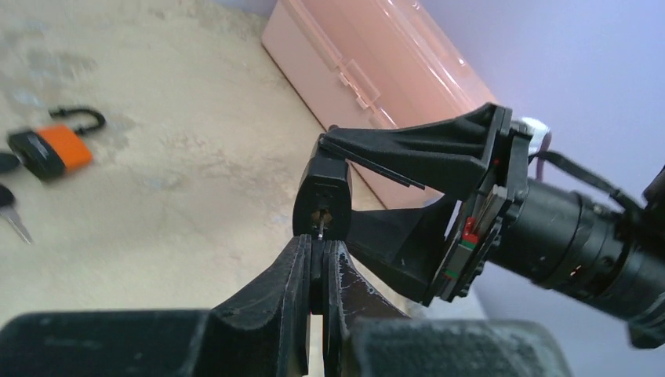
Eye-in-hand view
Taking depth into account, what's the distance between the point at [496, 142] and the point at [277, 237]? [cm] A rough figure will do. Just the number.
30

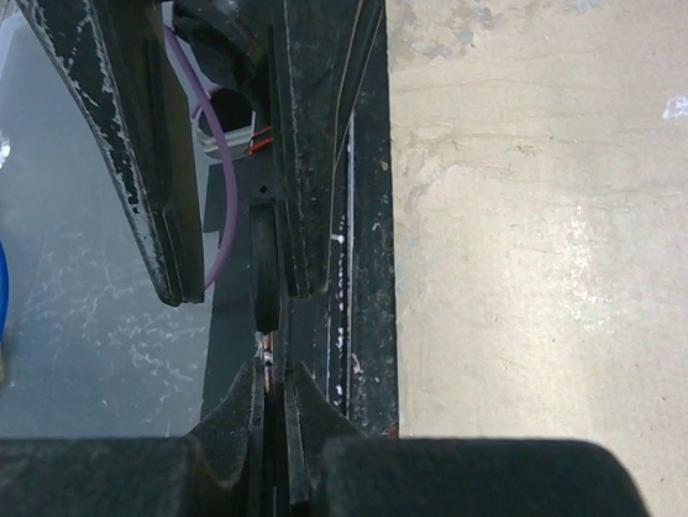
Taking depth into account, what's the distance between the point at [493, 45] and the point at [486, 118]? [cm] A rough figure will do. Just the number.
6

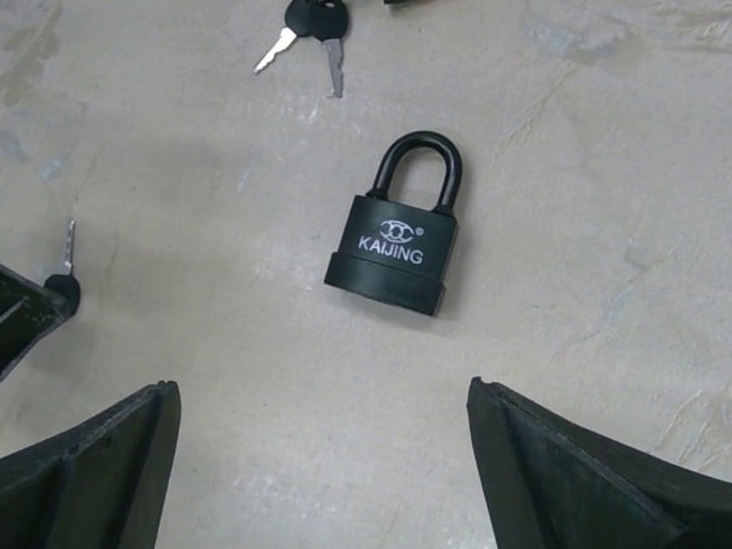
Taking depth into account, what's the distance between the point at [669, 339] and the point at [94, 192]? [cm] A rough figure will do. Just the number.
33

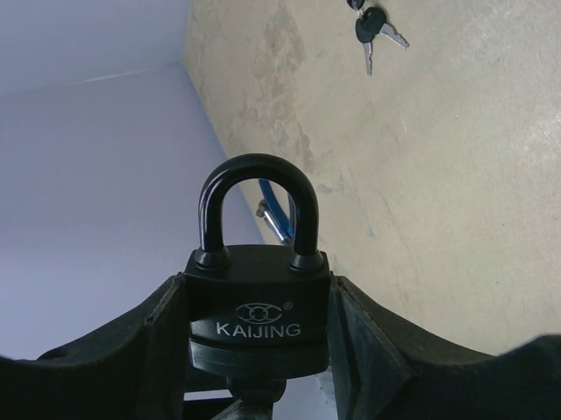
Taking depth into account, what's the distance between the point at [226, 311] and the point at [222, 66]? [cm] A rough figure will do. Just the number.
63

